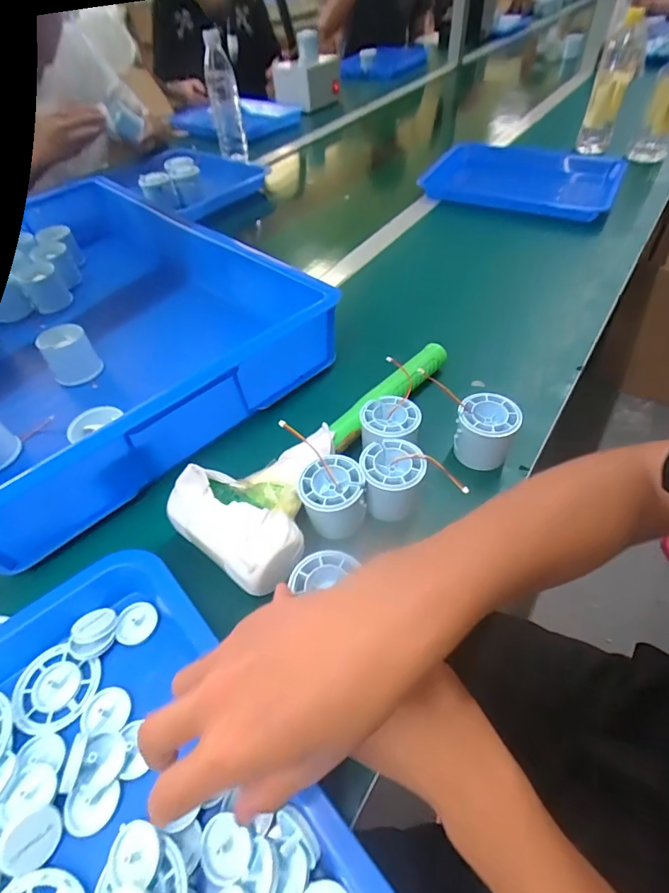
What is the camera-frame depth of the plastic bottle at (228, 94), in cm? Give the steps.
Edges: (209, 28), (235, 159)
Real span across the view ≈ 29.7 cm
Span in the image = √((235 - 209)² + (159 - 28)²) = 134 px
Focal length ≈ 450 px
Depth = focal length · real span / span in the image = 450 · 29.7 / 134 = 99.7 cm
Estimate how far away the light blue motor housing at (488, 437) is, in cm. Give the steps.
Edges: (487, 392), (487, 471)
Real span across the view ≈ 7.4 cm
Span in the image = 471 - 392 = 79 px
Depth = focal length · real span / span in the image = 450 · 7.4 / 79 = 42.2 cm
